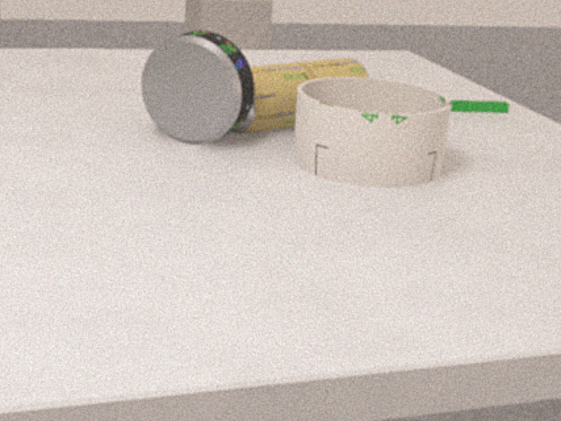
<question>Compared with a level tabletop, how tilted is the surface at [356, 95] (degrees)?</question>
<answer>89 deg</answer>
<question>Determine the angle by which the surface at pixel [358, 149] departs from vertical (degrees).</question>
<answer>2 deg</answer>
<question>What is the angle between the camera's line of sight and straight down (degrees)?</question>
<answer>71 deg</answer>
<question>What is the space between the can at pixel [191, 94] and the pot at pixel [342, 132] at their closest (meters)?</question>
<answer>0.037 m</answer>
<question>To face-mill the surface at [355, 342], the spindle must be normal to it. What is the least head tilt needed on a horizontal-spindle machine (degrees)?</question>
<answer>90 deg</answer>
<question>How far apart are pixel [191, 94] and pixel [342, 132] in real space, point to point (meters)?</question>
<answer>0.132 m</answer>
